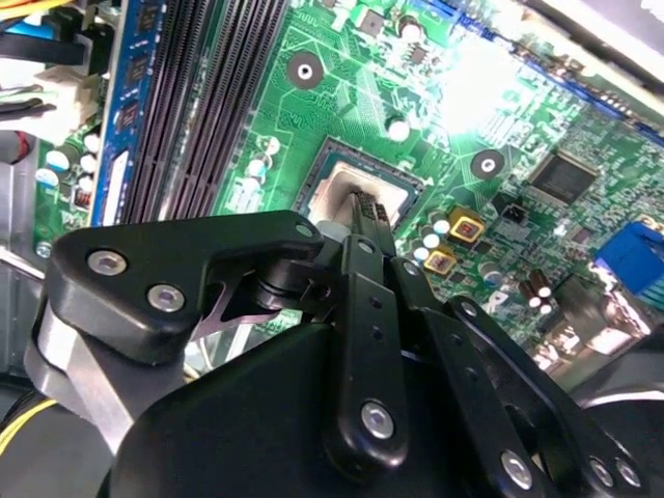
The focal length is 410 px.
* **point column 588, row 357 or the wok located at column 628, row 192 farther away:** Wok not found
* **socket (x, y):** column 335, row 147
